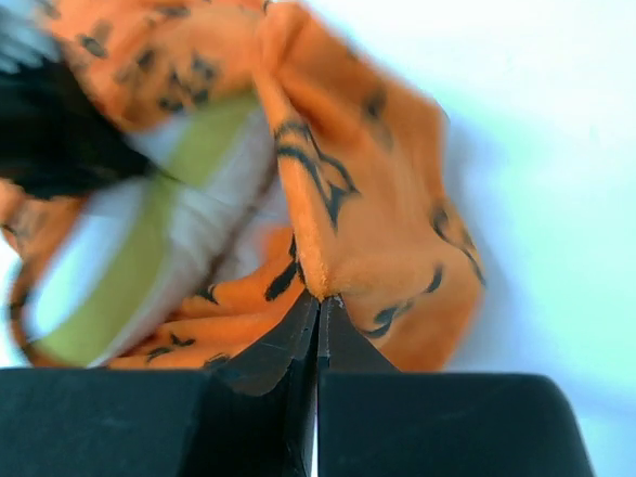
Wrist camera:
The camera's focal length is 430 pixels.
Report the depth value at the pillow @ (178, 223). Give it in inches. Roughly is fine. 13 in
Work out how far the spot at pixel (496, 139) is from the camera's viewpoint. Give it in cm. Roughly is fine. 32 cm
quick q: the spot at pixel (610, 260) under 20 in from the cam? yes
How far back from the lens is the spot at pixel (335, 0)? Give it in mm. 435 mm
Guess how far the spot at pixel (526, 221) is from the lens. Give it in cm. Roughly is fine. 29 cm
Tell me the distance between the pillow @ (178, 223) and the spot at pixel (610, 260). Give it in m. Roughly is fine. 0.30 m
